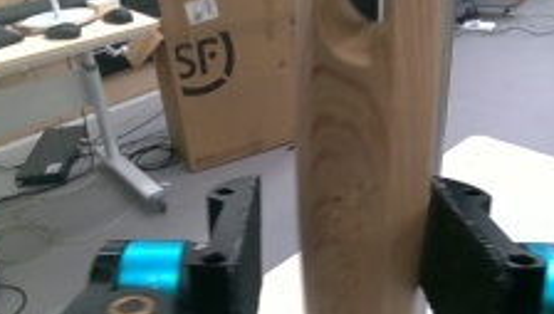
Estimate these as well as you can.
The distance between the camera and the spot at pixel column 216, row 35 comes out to 6 ft.
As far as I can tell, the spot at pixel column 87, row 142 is 7 ft from the camera.
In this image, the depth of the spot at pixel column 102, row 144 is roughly 7 ft.
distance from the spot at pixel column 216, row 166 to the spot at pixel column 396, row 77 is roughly 7 ft
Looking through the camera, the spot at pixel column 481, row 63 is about 9 ft away.
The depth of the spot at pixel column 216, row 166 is 7 ft.
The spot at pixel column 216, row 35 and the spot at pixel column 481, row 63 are 5 ft apart.
